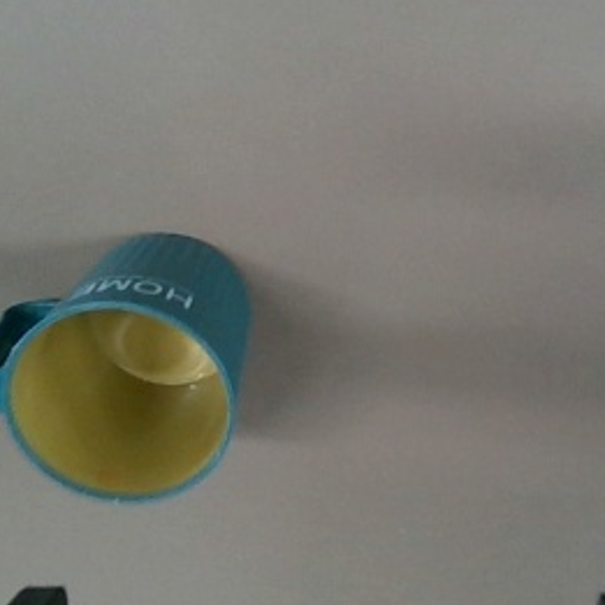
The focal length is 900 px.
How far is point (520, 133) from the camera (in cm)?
39.3
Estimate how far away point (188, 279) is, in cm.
35.5
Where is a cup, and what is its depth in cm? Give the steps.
Position in the image: (112, 381)
Opposite edges: (36, 462), (232, 265)
Size in pixels = sqrt((232 - 36)^2 + (462 - 265)^2) = 278 px
True size ≈ 11.4 cm
Distance = focal length * true size / size in pixels = 900 * 11.4 / 278 = 36.9 cm
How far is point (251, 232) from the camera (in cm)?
40.1
